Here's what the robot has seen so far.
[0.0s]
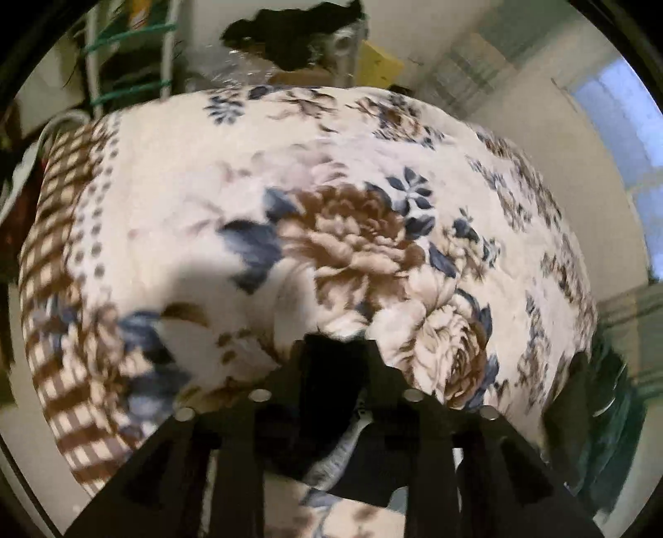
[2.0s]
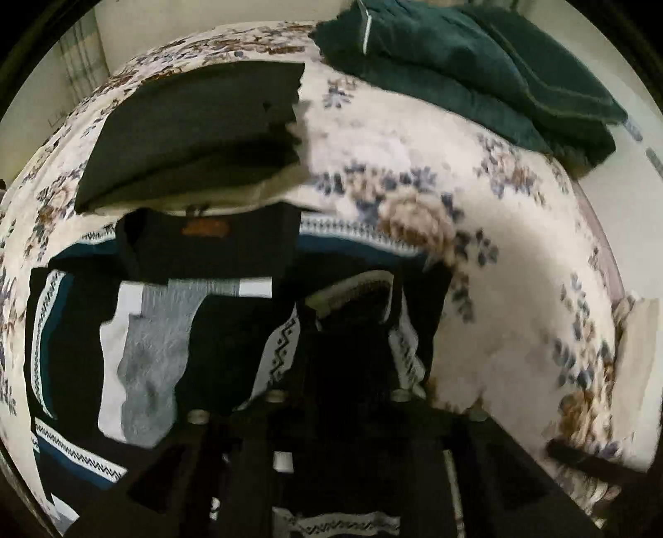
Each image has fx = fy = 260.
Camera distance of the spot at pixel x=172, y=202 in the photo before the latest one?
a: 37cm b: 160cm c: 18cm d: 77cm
c
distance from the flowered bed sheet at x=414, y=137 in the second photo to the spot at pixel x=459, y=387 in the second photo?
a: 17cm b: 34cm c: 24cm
b
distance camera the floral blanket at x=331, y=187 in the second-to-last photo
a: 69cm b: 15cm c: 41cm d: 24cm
d
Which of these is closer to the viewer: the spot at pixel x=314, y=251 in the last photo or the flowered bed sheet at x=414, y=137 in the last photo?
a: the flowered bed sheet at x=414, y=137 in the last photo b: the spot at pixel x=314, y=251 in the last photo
b
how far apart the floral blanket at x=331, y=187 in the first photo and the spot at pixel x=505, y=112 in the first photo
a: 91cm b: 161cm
b
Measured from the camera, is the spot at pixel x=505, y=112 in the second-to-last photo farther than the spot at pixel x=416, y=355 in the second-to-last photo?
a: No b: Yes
b
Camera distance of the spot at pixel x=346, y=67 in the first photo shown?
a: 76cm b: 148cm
a
